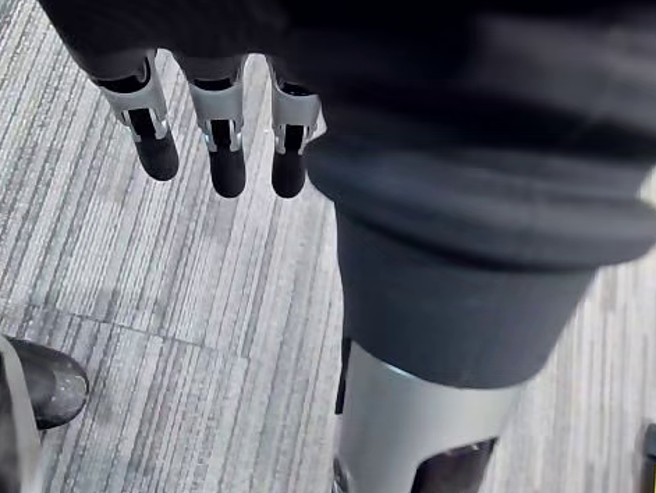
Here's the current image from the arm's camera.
real distance the spot at <470, 446> to the spot at <220, 229>: 40.0 centimeters
Euclidean distance the spot at <541, 435> to the spot at <527, 405>: 6.5 centimeters
nearer to lens (the spot at <180, 380> / the spot at <541, 435>): the spot at <180, 380>
the spot at <527, 405> behind the spot at <355, 195> (depth): 65.1 centimeters
Distance (the spot at <355, 195>, the spot at <180, 380>): 40.9 centimeters
depth reading for the spot at <401, 219>: 6.3 centimeters
the spot at <220, 229> depth value: 45.2 centimeters
